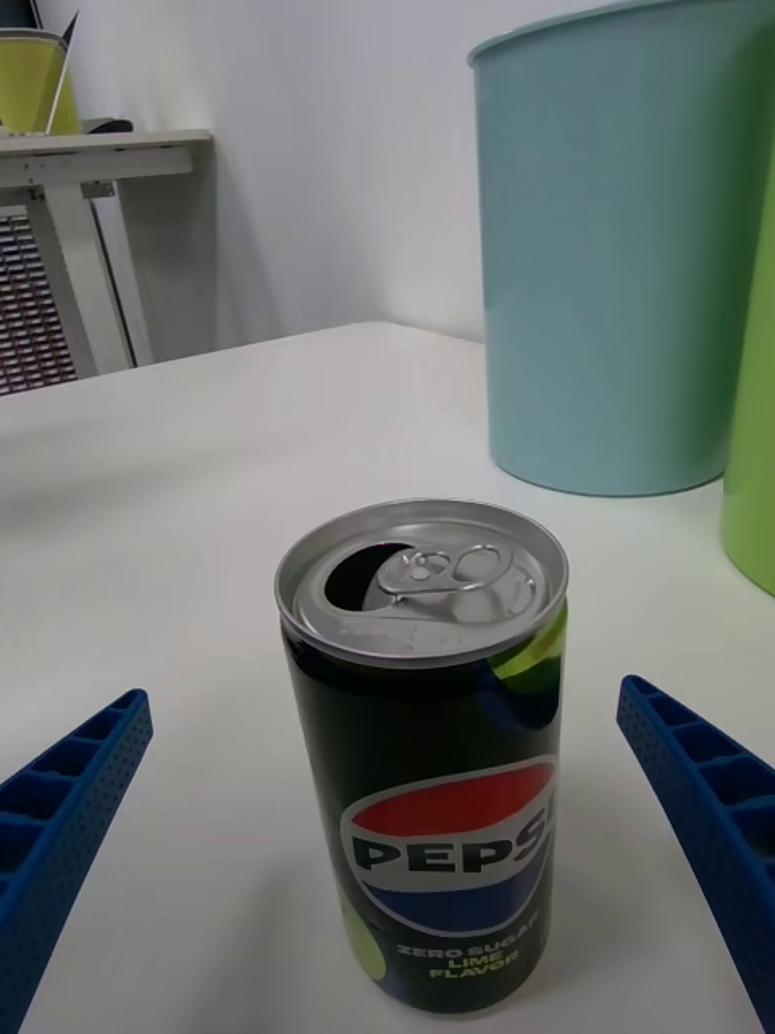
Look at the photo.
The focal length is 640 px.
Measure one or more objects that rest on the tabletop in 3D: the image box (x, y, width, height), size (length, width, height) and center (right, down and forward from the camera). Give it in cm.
black pepsi can: [276, 499, 292, 514], [4.8, 4.7, 10.2], [1.0, 5.4, 13.4] cm

